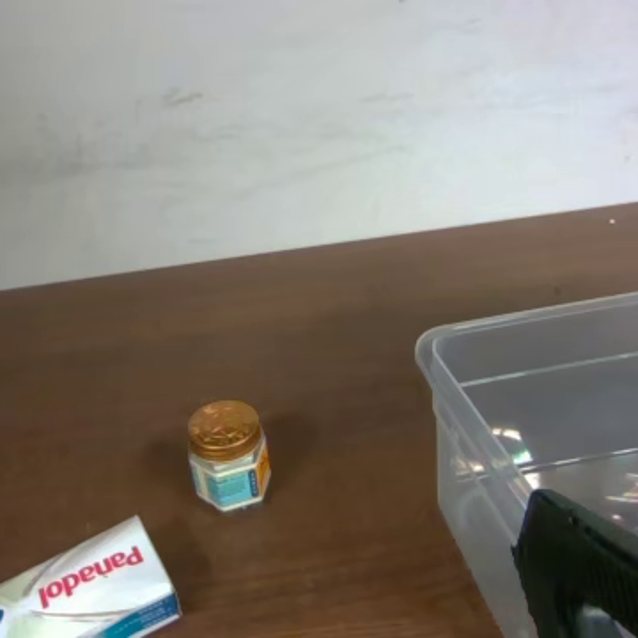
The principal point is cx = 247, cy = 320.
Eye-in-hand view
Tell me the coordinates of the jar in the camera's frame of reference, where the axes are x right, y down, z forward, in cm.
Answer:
[-0.7, 7.9, 30.7]
